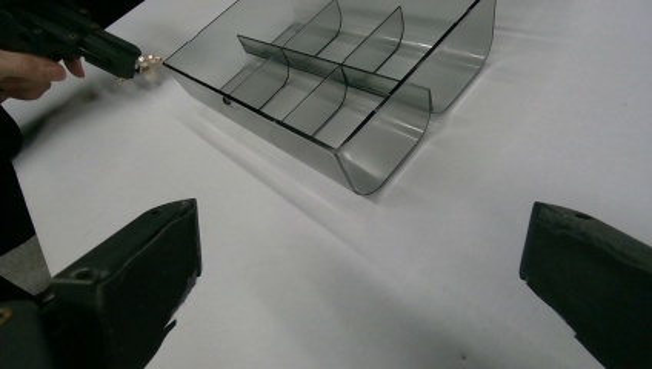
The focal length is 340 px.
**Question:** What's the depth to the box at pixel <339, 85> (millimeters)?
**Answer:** 219 millimeters

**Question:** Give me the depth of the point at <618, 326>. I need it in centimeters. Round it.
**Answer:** 6 centimeters

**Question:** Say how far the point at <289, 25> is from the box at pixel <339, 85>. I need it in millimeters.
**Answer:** 118 millimeters

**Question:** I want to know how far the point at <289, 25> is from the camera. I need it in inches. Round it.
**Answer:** 12 inches

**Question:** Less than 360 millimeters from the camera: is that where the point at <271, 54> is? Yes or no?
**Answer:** Yes

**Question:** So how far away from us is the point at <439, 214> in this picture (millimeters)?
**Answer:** 152 millimeters

